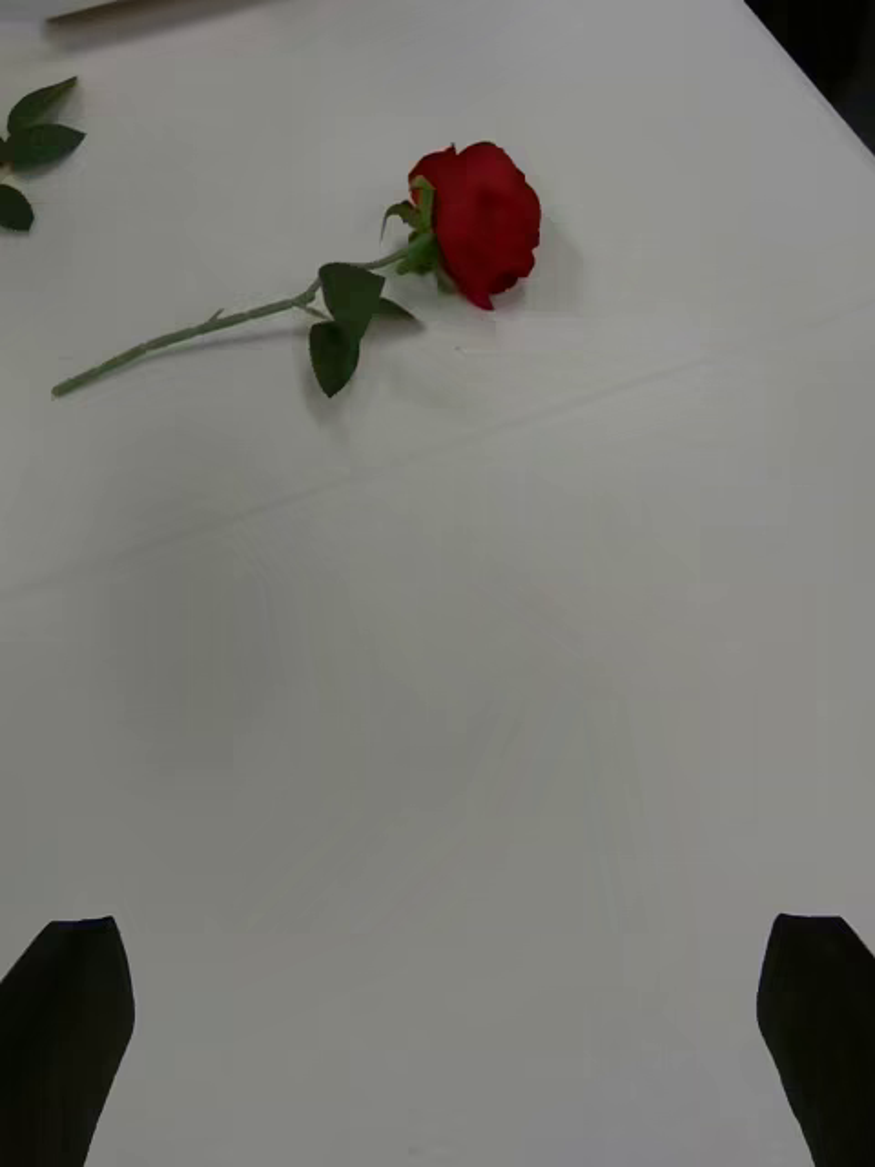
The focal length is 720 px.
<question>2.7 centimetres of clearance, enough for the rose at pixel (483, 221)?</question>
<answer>no</answer>
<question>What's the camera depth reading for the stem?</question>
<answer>45.2 centimetres</answer>
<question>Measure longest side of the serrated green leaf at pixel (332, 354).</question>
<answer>4.1 centimetres</answer>
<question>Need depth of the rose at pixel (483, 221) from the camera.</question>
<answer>40.1 centimetres</answer>
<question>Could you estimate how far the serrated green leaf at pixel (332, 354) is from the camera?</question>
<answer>40.6 centimetres</answer>
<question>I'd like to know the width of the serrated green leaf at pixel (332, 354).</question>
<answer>2.7 centimetres</answer>
